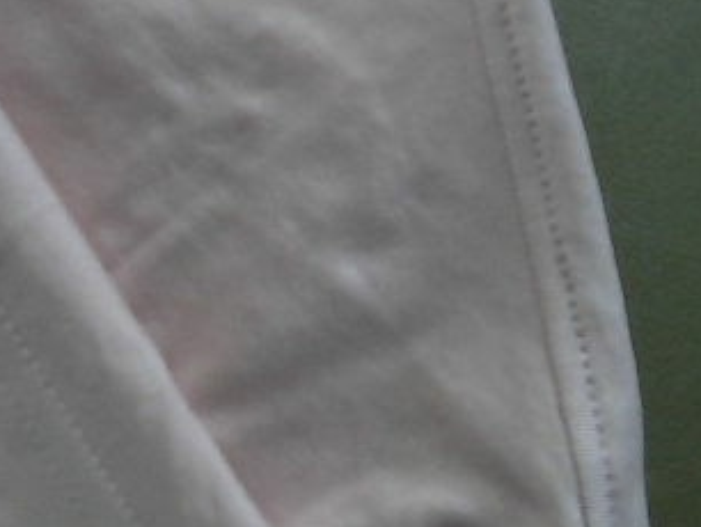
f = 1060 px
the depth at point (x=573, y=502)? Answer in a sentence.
The camera is 14.9 cm from point (x=573, y=502).

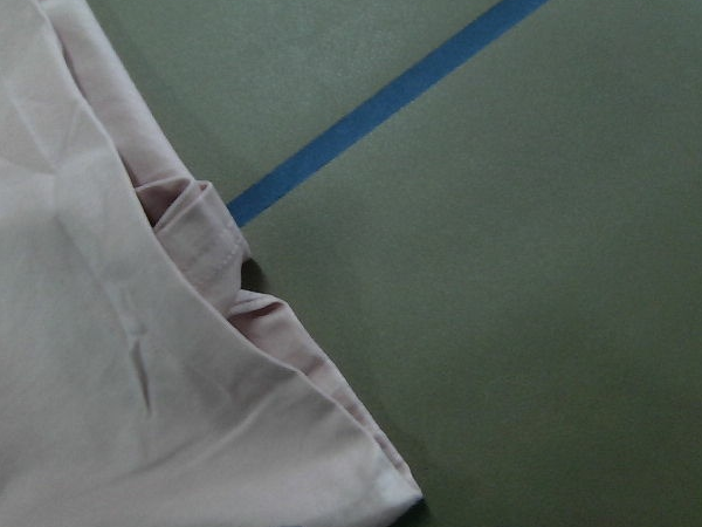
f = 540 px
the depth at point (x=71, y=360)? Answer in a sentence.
The camera is 18.4 cm from point (x=71, y=360).

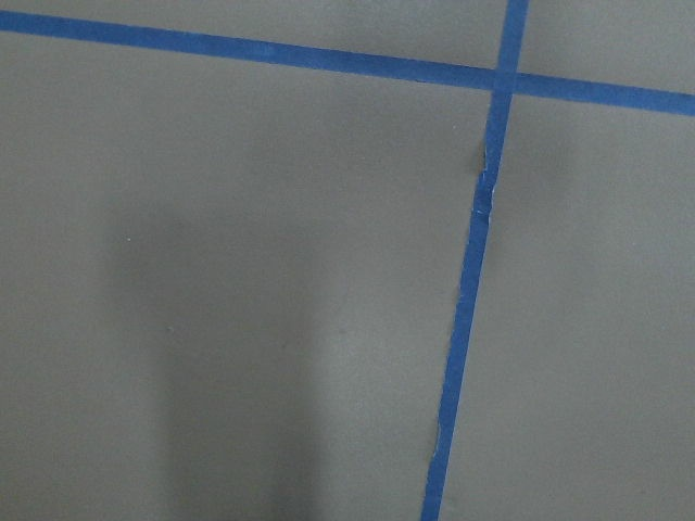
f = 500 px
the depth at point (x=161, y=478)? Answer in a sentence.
The camera is 28.8 cm from point (x=161, y=478).

